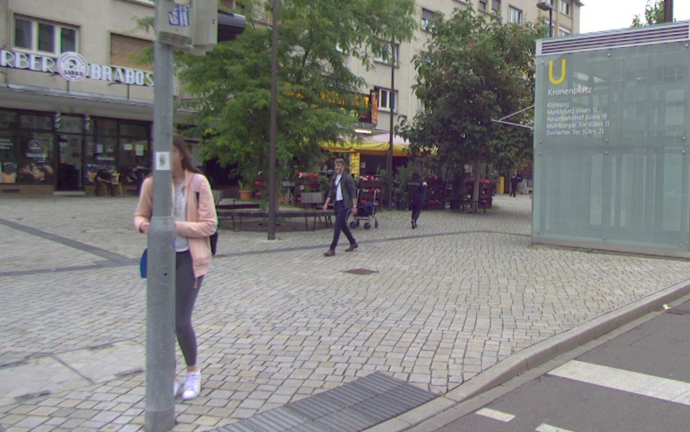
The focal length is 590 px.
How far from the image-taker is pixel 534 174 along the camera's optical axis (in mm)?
12548

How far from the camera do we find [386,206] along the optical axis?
22.1 metres

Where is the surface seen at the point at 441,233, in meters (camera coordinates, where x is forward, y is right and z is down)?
(14.72, 2.48, 0.44)

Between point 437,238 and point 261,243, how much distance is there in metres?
4.16

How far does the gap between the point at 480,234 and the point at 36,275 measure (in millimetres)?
9907

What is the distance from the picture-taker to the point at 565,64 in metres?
11.9

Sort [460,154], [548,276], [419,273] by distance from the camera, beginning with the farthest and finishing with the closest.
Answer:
[460,154] → [419,273] → [548,276]

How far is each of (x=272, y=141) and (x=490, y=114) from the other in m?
10.5

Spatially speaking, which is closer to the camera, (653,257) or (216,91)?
(653,257)

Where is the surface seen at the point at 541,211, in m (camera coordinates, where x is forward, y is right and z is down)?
(12.49, 4.33, -0.07)

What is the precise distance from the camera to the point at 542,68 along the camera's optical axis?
1235 centimetres

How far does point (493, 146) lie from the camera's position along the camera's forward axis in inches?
804

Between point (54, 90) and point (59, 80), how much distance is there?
424 mm

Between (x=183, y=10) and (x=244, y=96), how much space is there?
30.8ft

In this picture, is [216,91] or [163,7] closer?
[163,7]

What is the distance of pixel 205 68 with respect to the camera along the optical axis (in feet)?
51.8

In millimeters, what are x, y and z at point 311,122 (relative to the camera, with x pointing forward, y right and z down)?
(13314, -722, -2024)

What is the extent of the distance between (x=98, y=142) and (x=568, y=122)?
78.3 feet

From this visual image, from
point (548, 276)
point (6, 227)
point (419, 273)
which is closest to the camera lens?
point (548, 276)

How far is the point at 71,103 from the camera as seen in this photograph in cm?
2252

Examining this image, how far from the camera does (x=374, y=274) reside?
30.2 feet

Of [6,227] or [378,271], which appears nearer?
[378,271]

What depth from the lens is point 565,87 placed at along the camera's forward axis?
1196 centimetres
